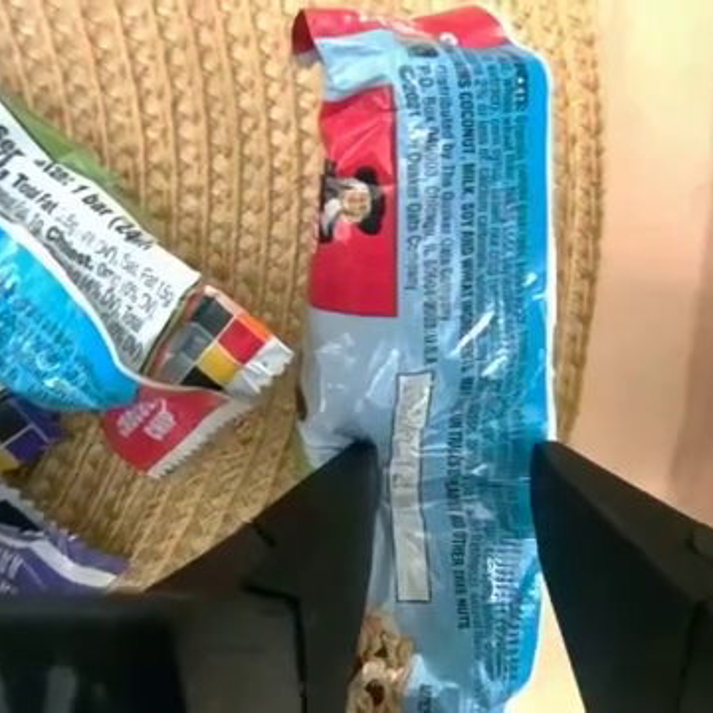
1. The blue bar at 432,359 sideways from the fingers: how far?
5 millimetres to the left.
2. what depth is the blue bar at 432,359 at
Approx. 92 millimetres.
3. State the up/down offset of the blue bar at 432,359 from the gripper's pointing line in the gripper frame.
24 millimetres up.
